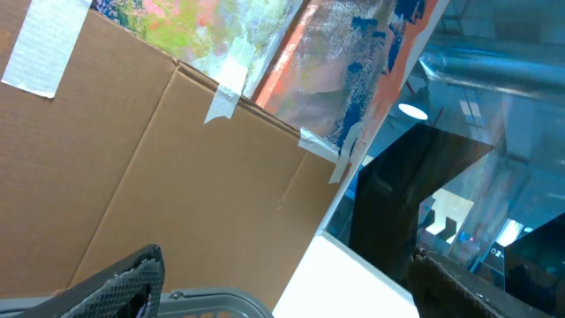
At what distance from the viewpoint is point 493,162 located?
677 mm

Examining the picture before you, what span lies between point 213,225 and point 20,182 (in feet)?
1.08

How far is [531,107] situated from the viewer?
662 mm

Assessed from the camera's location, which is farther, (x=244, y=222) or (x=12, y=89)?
(x=244, y=222)

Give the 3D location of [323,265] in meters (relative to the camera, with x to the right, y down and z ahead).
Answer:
(0.119, 0.324, 0.874)

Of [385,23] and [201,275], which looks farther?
[385,23]

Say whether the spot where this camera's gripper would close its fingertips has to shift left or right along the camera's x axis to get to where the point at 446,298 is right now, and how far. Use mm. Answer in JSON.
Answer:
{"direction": "right", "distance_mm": 44}

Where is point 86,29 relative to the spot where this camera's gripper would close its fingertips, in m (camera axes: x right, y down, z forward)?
(-0.250, -0.198, 0.263)

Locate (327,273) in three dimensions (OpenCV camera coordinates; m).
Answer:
(0.128, 0.343, 0.862)

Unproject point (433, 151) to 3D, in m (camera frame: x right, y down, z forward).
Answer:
(0.402, -0.021, 0.769)

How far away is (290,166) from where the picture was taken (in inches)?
27.69

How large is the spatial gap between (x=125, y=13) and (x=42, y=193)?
0.27 metres

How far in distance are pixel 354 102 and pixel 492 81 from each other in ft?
1.15

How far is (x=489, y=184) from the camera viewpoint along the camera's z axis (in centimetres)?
66.8

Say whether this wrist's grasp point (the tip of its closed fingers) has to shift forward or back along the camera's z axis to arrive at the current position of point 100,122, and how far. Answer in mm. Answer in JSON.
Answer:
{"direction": "forward", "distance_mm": 310}

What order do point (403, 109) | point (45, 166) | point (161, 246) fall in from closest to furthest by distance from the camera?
1. point (45, 166)
2. point (161, 246)
3. point (403, 109)

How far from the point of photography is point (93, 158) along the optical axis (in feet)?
1.37

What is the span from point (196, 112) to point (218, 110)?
1.67 inches

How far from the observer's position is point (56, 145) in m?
0.38

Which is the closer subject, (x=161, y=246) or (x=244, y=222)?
(x=161, y=246)

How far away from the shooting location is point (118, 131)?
16.74 inches

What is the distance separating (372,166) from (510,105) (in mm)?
367

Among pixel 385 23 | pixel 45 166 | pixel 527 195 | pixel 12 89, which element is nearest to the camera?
pixel 12 89

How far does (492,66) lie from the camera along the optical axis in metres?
0.74

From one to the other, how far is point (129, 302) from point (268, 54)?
0.53 m

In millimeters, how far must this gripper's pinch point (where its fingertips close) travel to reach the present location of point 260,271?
746

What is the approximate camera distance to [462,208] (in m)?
0.69
